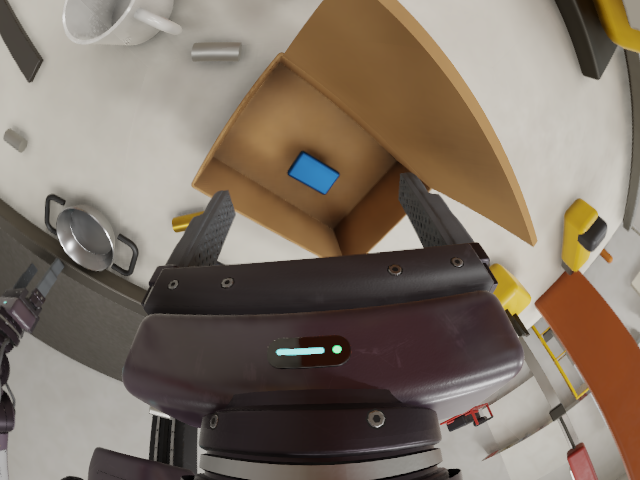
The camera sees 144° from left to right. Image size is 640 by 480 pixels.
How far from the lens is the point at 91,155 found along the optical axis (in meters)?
0.232

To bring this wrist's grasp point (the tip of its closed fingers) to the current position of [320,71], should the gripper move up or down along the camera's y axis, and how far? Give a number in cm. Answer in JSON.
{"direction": "up", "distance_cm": 8.5}

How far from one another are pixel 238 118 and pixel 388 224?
0.685ft

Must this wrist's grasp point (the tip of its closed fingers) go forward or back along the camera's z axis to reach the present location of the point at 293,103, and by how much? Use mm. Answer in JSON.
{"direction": "forward", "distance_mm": 96}

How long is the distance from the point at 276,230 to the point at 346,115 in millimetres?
157

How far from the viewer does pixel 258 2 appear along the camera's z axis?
0.181m

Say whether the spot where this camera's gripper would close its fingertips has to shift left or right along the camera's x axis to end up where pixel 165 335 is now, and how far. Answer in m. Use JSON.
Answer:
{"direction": "left", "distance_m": 0.039}

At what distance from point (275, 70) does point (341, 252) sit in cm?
23.4

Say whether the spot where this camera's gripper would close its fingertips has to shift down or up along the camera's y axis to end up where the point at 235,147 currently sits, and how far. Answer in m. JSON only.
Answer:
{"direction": "up", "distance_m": 0.079}

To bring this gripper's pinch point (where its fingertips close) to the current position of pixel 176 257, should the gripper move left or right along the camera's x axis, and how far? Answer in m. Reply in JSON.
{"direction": "left", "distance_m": 0.063}

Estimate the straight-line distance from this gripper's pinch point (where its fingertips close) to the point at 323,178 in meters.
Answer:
0.132

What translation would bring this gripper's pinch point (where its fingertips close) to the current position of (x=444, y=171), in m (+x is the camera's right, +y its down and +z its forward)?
(0.096, -0.020, 0.008)

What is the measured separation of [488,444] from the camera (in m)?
3.094

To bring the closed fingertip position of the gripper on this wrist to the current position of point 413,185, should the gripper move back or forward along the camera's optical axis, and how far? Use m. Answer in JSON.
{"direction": "back", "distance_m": 0.023}

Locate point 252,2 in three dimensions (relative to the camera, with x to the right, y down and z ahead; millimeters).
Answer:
(-71, -251, 180)

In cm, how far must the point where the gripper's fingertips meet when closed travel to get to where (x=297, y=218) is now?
15.2

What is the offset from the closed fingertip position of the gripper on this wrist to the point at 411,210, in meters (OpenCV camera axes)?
(0.056, 0.013, -0.022)

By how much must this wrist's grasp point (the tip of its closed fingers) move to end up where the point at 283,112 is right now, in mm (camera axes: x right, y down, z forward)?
(-38, -114, 100)

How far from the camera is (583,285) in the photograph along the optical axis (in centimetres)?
58.1

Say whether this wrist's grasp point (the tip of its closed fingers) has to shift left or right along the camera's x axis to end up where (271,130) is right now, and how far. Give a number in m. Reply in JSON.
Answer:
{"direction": "left", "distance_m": 0.052}
